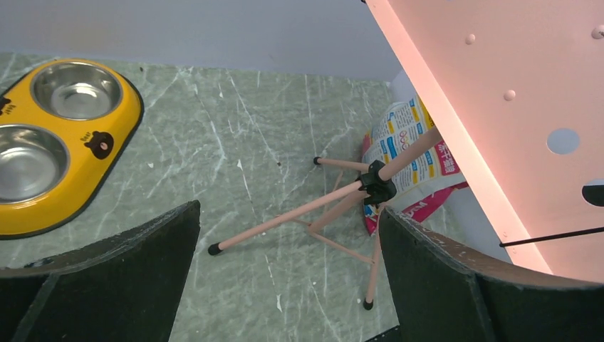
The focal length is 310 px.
How far forward is the tripod at (377, 187), measured from the fingertips along where the gripper points? Round it. 19 centimeters.
Based on this wrist cam shot, is the tripod at (377, 187) left of where the TCP is now? (yes/no) No.
